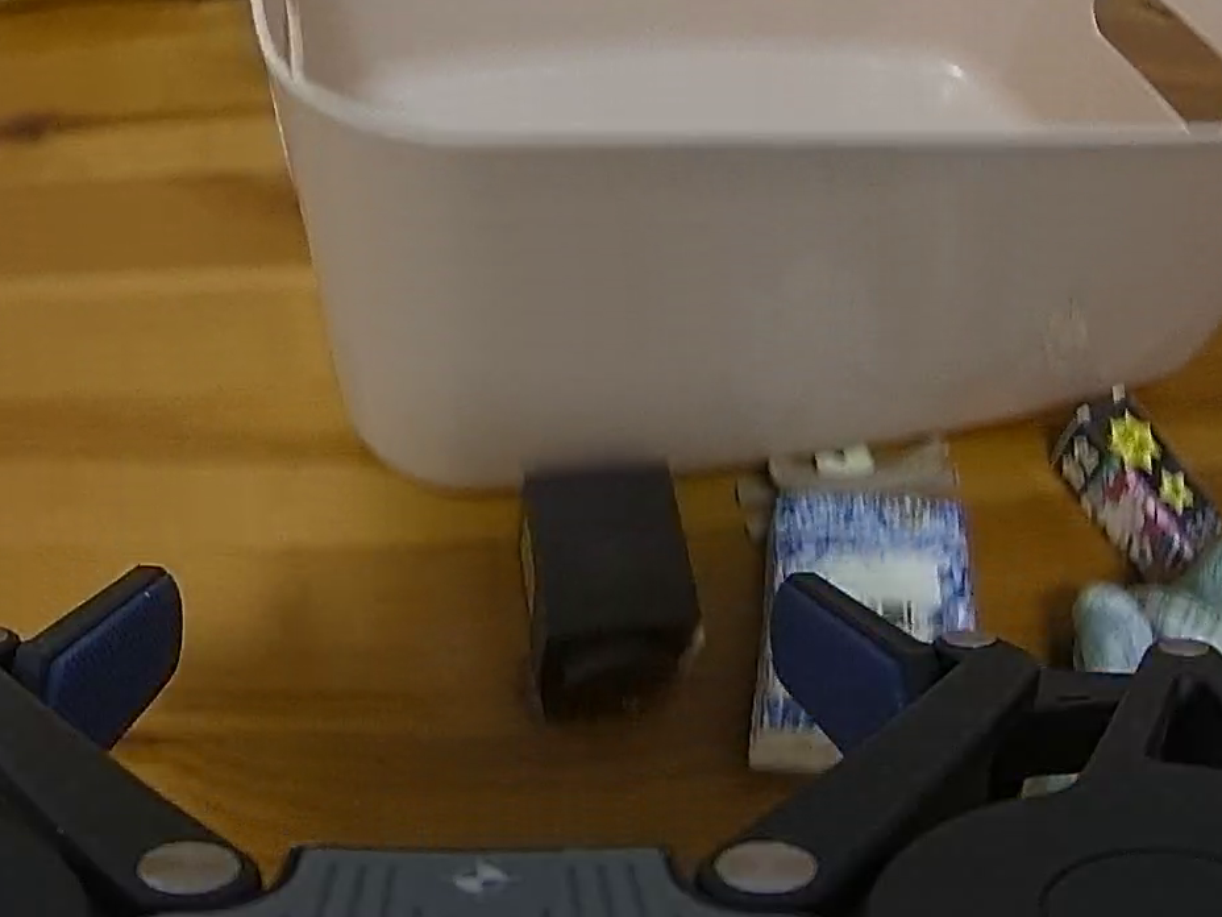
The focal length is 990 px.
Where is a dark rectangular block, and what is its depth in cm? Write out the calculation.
Pixel: (607, 601)
Edges: (528, 597), (695, 586)
Apparent size = √((695 − 528)² + (597 − 586)²) = 167 px
Real size ≈ 3.4 cm
Depth = focal length × real size / apparent size = 990 × 3.4 / 167 = 20.2 cm
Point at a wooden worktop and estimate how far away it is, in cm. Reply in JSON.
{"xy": [58, 331], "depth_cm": 27.7}
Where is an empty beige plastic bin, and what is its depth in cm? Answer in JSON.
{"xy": [743, 278], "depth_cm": 17.4}
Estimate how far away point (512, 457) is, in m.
0.22
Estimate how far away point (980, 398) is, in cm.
23.0
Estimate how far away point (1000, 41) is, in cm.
34.9
